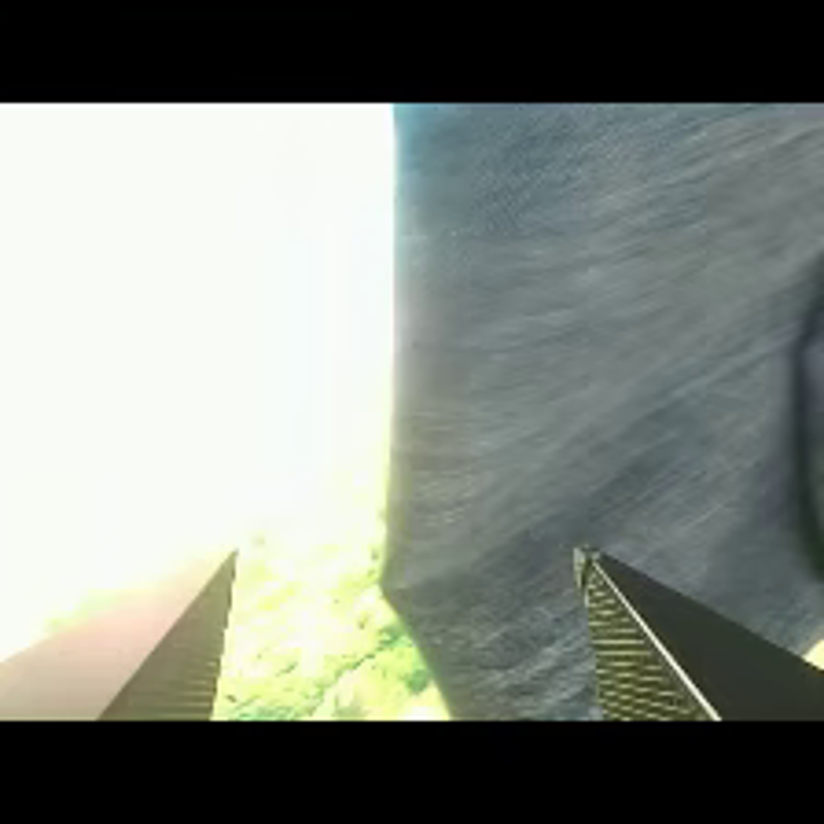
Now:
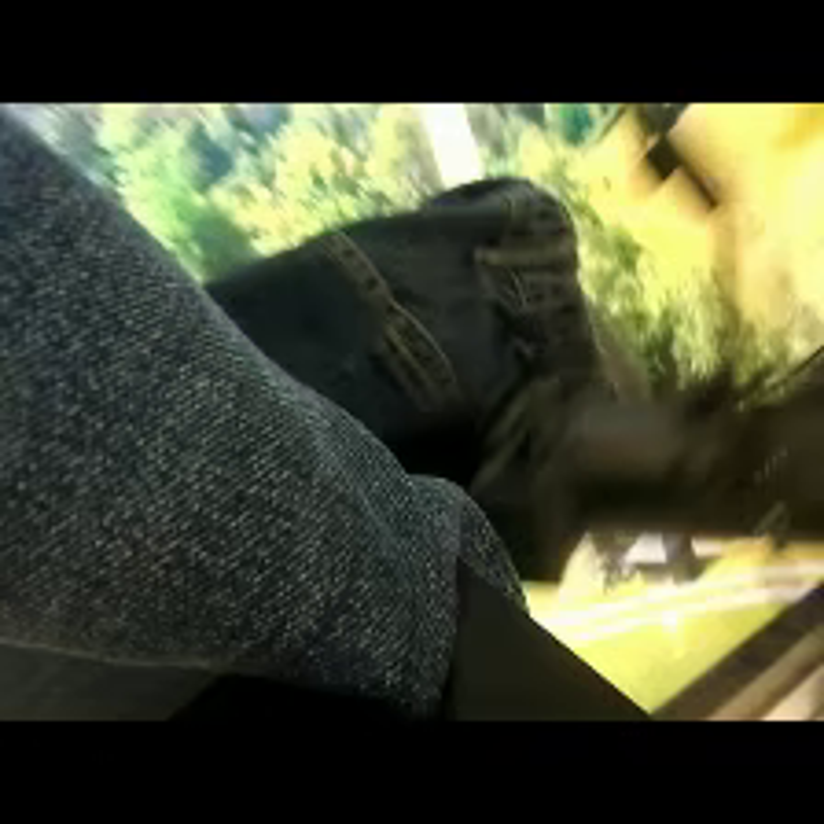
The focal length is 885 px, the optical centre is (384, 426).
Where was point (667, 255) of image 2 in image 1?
out of view
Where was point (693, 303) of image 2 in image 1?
out of view
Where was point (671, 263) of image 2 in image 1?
out of view
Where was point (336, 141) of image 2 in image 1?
out of view
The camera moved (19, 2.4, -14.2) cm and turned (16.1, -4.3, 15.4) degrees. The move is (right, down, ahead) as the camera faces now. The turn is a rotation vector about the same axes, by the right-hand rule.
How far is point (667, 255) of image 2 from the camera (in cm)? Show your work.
Same point in image 1: out of view, so can't triangulate
Depth by eye ≈ 63.5 cm
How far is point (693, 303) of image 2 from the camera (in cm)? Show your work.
Same point in image 1: out of view, so can't triangulate
Depth by eye ≈ 64.4 cm
